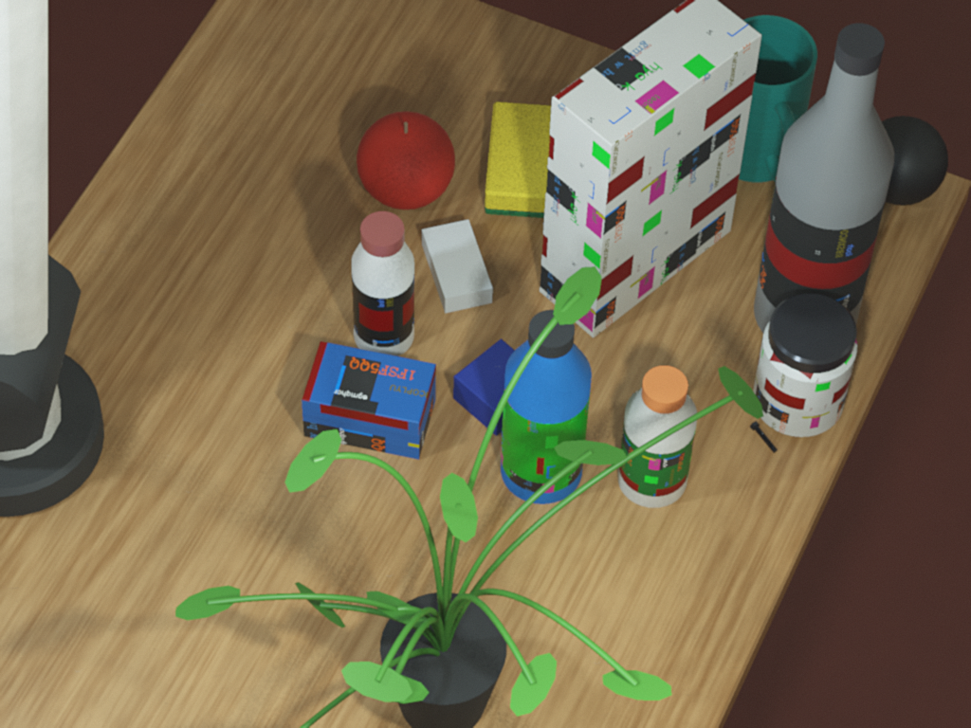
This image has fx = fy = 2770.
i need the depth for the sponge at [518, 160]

Approximately 2.06 m.

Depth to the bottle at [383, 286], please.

It's roughly 1.91 m from the lens.

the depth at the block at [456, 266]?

Roughly 2.01 m from the viewpoint.

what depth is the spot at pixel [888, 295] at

About 2.03 m from the camera.

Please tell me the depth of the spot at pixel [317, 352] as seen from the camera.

Depth: 1.93 m.

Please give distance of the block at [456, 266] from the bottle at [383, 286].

It comes to 0.11 m.

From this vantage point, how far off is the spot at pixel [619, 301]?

It's about 1.99 m away.

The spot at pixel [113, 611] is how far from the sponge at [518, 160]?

Estimated: 0.46 m.

